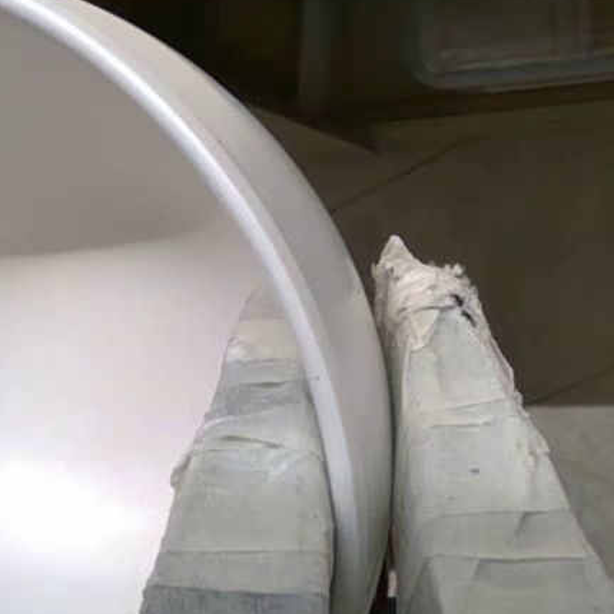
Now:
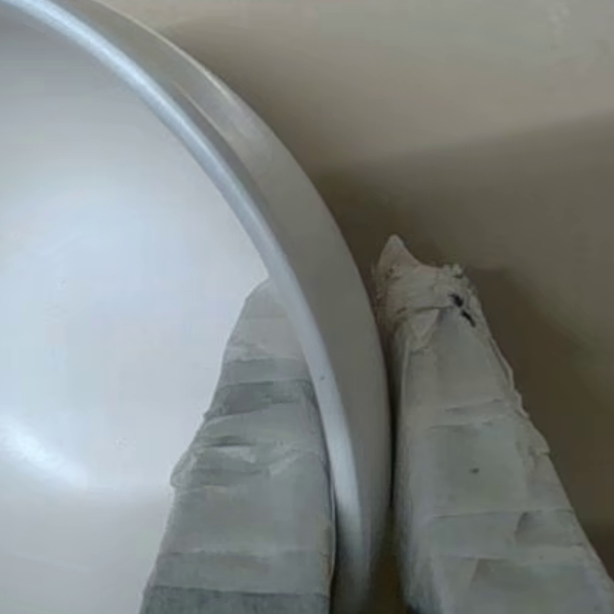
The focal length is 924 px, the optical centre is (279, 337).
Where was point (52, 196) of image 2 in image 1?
out of view
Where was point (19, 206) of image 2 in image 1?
out of view
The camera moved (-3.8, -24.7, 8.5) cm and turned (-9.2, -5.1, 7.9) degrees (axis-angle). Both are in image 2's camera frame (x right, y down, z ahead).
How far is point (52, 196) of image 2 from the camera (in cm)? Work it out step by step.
Same point in image 1: out of view, so can't triangulate
Estimated depth ≈ 16.2 cm
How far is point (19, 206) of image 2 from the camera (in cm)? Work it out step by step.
Same point in image 1: out of view, so can't triangulate
Estimated depth ≈ 16.4 cm
